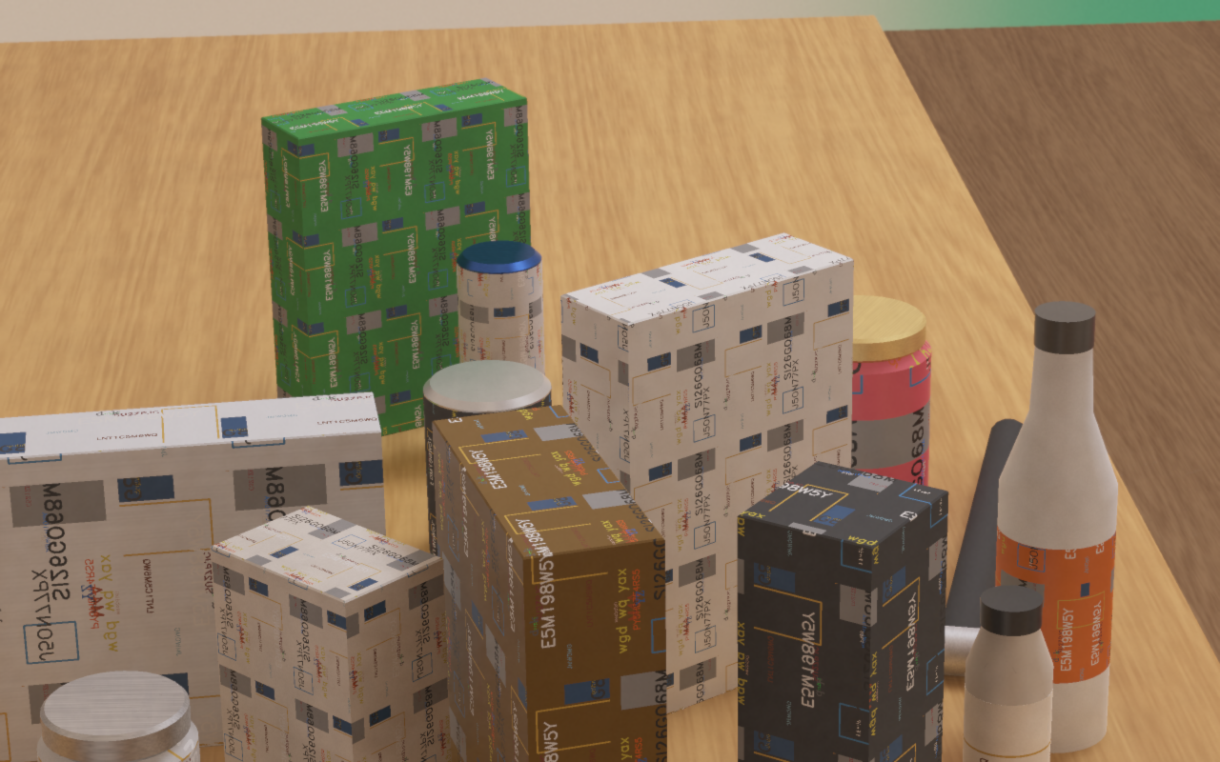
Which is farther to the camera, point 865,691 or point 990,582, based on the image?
point 990,582

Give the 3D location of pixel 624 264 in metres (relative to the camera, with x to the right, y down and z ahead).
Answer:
(0.011, -0.086, 2.323)

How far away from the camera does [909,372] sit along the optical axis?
1.814m

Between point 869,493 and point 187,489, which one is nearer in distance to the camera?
point 869,493

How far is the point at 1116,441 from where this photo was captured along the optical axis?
4.212m

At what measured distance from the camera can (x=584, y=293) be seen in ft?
5.260

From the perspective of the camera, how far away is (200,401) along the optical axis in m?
2.083

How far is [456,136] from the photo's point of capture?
197.9 cm

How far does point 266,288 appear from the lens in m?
2.287

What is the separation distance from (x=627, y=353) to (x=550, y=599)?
0.753 feet

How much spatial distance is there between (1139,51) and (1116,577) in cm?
430.4

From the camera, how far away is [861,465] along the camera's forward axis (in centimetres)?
182.5

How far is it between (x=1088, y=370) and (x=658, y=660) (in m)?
0.299

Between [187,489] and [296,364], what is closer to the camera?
[187,489]

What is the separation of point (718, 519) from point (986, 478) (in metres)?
0.296

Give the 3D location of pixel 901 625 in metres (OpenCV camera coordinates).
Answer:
(0.131, 0.110, 1.414)

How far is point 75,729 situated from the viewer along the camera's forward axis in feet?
4.613
